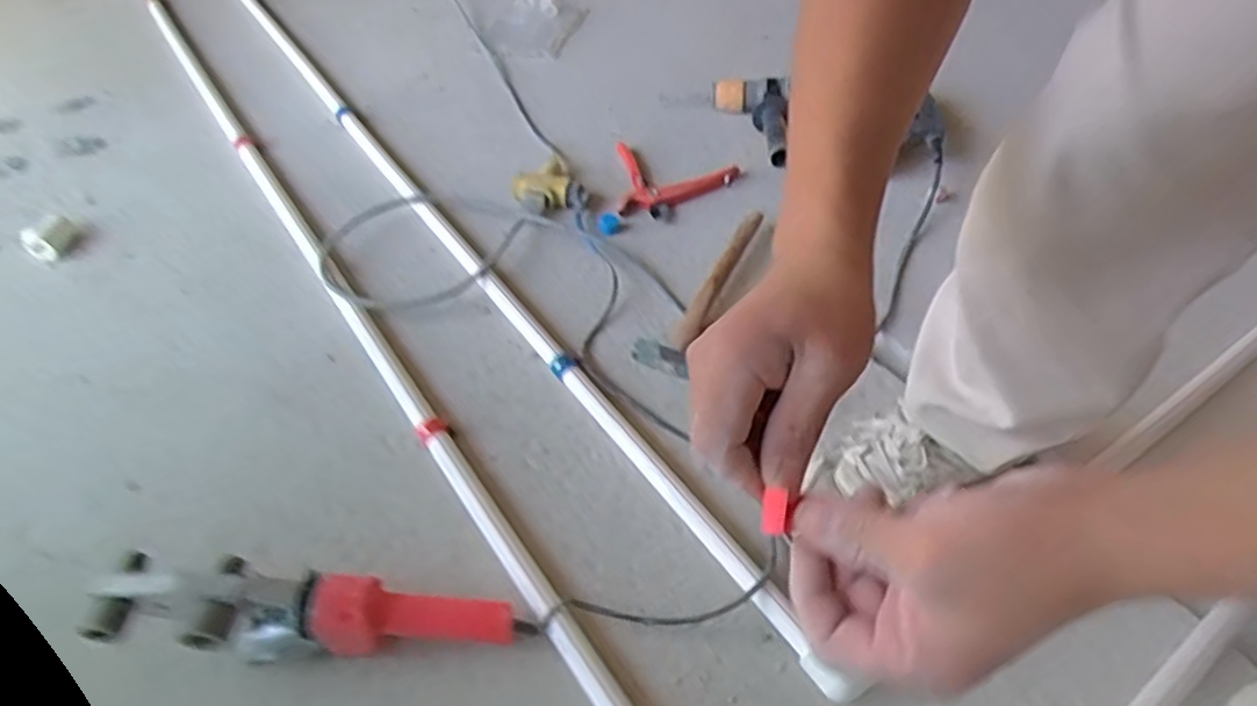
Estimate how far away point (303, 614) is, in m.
0.61
